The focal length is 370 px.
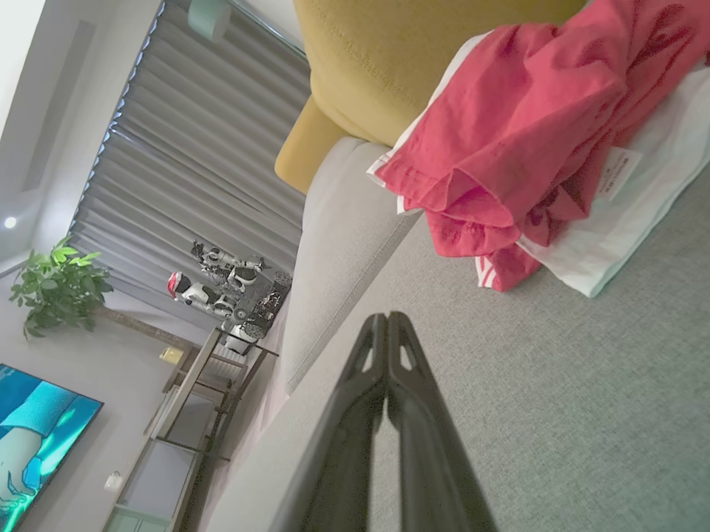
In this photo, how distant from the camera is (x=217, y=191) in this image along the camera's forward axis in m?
3.788

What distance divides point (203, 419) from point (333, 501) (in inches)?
122.84

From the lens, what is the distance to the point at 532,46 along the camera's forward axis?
215 mm

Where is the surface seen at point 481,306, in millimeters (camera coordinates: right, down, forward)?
(84, 27, 234)

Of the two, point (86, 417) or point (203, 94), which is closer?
point (86, 417)

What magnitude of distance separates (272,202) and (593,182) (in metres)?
3.853

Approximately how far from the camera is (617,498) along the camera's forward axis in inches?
4.74

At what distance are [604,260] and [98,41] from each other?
4042 millimetres

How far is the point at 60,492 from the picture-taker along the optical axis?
6.943 ft

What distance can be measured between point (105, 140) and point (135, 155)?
0.863 ft

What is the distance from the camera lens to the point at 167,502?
2116 millimetres

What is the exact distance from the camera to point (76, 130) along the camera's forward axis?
129.45 inches

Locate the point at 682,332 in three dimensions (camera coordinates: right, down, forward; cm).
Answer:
(12.8, 2.6, 12.9)

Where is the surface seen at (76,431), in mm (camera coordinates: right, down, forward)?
(-1865, 1106, 2440)

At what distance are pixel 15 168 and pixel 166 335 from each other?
1724mm

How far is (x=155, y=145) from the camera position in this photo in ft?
11.828

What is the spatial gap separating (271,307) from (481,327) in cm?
342.6

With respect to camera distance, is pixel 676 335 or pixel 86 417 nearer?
pixel 676 335

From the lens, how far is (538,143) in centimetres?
15.0

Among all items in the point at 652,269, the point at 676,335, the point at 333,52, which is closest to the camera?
the point at 676,335

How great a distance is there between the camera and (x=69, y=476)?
7.262 feet

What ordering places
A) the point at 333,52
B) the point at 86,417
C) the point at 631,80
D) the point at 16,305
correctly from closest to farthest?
1. the point at 631,80
2. the point at 333,52
3. the point at 86,417
4. the point at 16,305

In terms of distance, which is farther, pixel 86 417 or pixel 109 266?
pixel 109 266
